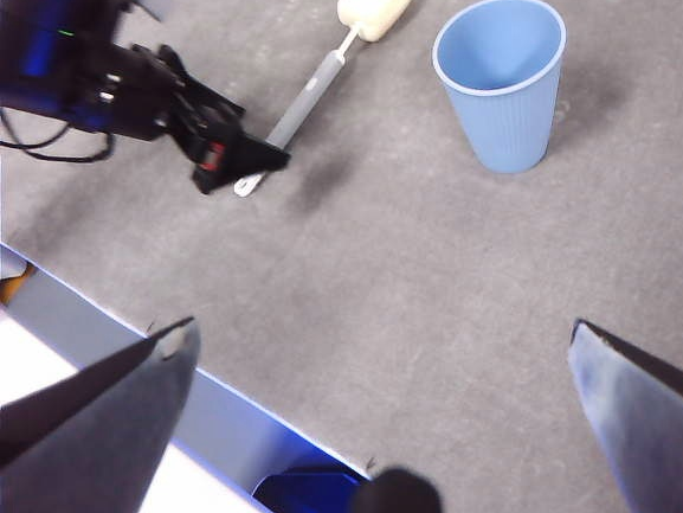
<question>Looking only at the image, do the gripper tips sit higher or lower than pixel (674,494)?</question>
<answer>higher</answer>
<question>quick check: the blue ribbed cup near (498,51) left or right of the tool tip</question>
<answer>right</answer>
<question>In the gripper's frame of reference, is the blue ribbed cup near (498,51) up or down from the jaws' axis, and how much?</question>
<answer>0.052 m up</answer>
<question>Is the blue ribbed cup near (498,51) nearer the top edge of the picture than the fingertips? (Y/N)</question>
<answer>Y</answer>
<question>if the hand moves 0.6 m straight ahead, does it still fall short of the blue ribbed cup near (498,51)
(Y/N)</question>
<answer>N</answer>
